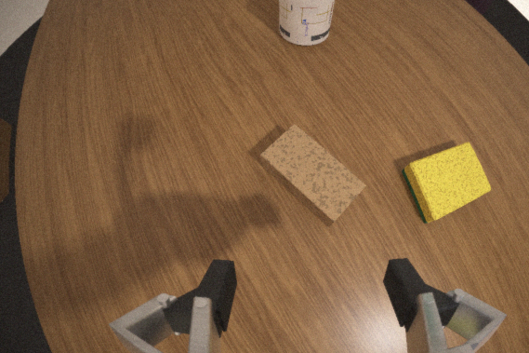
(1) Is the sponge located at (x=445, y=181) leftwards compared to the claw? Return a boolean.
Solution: false
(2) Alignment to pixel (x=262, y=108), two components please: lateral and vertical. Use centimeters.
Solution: left 4.4 cm; up 4.7 cm
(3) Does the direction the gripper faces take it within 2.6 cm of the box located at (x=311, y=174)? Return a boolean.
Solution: true
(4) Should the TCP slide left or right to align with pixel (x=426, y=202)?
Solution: right
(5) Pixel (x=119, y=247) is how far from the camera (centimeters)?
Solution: about 24.5 cm
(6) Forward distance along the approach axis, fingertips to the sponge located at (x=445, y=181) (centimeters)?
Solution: about 14.7 cm
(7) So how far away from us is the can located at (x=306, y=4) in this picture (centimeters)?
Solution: about 25.6 cm
